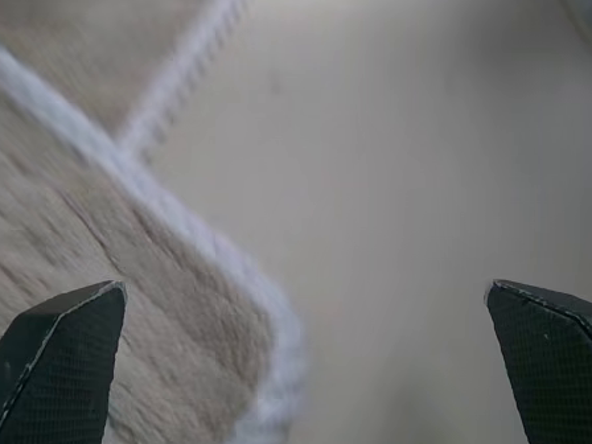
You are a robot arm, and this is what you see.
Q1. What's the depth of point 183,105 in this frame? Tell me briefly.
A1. Roughly 16.5 cm from the viewpoint.

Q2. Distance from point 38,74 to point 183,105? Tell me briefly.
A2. Just about 5.2 cm.

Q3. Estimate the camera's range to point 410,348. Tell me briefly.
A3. 11.4 cm from the camera.

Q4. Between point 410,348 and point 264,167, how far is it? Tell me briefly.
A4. Looks like 6.5 cm.

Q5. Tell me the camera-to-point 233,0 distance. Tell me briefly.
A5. Close to 21.0 cm.

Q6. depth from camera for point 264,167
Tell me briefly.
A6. 14.9 cm or so.

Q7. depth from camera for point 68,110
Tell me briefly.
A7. About 15.8 cm.

